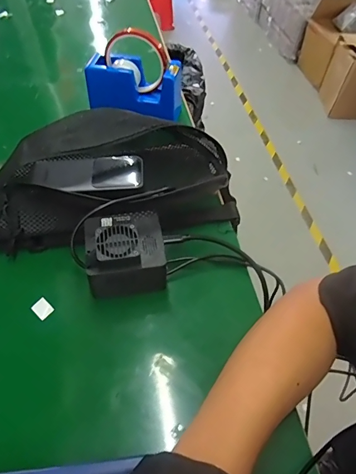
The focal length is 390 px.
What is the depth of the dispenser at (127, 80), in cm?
54.5
